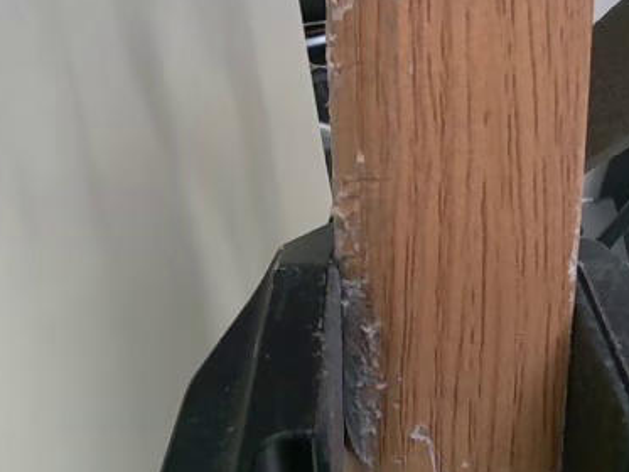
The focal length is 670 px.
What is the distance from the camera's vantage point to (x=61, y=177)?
0.211 m

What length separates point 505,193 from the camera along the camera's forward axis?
0.069m

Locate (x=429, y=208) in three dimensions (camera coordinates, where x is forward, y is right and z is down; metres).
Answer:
(0.070, 0.012, -0.003)

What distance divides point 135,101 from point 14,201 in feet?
0.282

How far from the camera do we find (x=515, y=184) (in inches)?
2.72

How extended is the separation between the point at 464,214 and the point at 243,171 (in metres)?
0.312

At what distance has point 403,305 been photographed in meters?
0.073

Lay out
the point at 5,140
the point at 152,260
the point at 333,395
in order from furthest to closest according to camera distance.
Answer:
1. the point at 152,260
2. the point at 5,140
3. the point at 333,395

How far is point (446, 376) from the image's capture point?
0.074m

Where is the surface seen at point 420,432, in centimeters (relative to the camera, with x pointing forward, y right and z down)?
(7.6, 1.2, 2.3)

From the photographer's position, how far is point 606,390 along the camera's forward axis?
62 mm

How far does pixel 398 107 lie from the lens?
6.9 centimetres

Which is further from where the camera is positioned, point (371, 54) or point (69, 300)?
point (69, 300)

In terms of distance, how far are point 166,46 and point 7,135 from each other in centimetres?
11.8

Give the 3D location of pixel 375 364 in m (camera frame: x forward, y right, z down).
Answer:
(0.075, 0.007, 0.014)

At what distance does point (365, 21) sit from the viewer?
6.9 centimetres

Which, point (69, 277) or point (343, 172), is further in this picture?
point (69, 277)

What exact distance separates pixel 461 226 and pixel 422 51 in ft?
0.062

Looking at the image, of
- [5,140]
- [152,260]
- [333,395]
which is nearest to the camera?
[333,395]

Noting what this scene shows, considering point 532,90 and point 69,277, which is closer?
point 532,90

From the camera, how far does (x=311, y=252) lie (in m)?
0.083

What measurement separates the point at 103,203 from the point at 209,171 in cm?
9.9

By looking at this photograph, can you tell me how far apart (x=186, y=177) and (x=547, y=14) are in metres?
0.247
